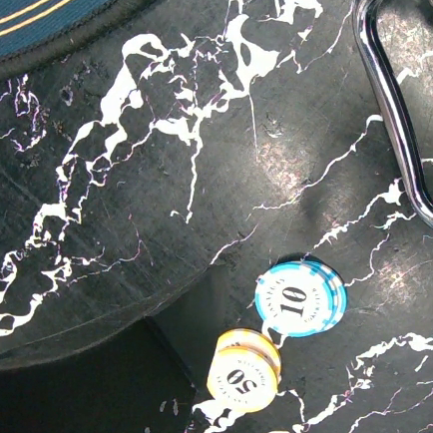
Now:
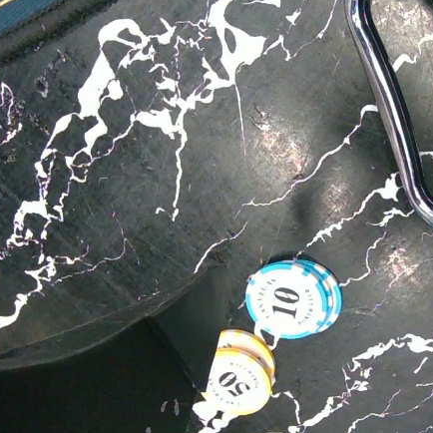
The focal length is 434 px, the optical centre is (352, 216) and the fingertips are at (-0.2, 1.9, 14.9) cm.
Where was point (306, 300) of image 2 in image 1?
[313, 299]
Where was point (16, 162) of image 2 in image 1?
[38, 166]
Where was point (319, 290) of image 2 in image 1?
[326, 290]
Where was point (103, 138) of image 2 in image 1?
[122, 144]
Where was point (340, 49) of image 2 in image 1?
[348, 63]
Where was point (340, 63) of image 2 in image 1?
[348, 76]
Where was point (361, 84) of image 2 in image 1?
[367, 95]
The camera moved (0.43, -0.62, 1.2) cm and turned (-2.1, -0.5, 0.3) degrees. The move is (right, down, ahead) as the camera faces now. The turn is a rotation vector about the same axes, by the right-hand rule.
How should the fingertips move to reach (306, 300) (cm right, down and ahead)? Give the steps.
Match in image 1: (313, 299)
Lens distortion: small
With the camera's turn undone = (313, 299) rotated by (2.1, 0.5, -0.3) degrees = (317, 283)
Parallax in y = 283 - 300 = -17 px
Pixels from centre = 283 - 216 = 67 px
Depth = (focal length · move down - pixels from centre · move ahead) / parallax = (434 · (-0.62) - 67 · 1.2) / (-17) = (-269.08 - 80.4) / (-17) = -349.48 / (-17) = 20.6 cm
Right of the camera = (x - centre x) · depth / focal length = (306 - 352) · 20.6 / 434 = -2.2 cm
Down from the camera = (y - centre y) · depth / focal length = (300 - 216) · 20.6 / 434 = 4.0 cm
From the fingertips = (right, down, depth) - fingertips = (-2.2, 4.0, 20.6) - (-0.2, 1.9, 14.9) = (-2.0, 2.1, 5.7) cm
If I closed now, would that point be between the fingertips? no
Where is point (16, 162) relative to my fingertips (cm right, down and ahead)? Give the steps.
Match in image 1: (38, 166)
Lens distortion: small
With the camera's turn undone = (38, 166) rotated by (2.1, 0.5, -0.3) degrees = (42, 152)
Parallax in x = 42 - 16 = 26 px
Pixels from centre = 42 - 352 = -310 px
Depth = (focal length · move right - pixels from centre · move ahead) / parallax = (434 · 0.43 - (-310) · 1.2) / 26 = (186.62 - (-372)) / 26 = 558.62 / 26 = 21.5 cm
Right of the camera ≈ -16.9 cm
Down from the camera ≈ -2.8 cm
From the fingertips = (right, down, depth) - fingertips = (-16.9, -2.8, 21.5) - (-0.2, 1.9, 14.9) = (-16.7, -4.7, 6.6) cm
If I closed now, would that point be between the fingertips? no
